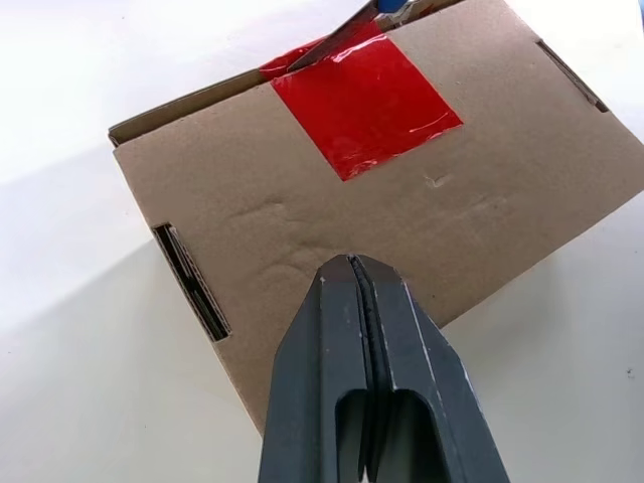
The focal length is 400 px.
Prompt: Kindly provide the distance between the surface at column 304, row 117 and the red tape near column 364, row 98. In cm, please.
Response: From the surface at column 304, row 117 to the red tape near column 364, row 98 it is 2.1 centimeters.

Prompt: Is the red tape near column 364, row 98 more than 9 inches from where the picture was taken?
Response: Nope.

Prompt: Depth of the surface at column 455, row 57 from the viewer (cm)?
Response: The depth of the surface at column 455, row 57 is 13.6 centimeters.

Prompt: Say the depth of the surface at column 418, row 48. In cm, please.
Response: The distance between the lens and the surface at column 418, row 48 is 13.7 centimeters.

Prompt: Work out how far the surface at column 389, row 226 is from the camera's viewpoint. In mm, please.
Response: The depth of the surface at column 389, row 226 is 111 millimeters.

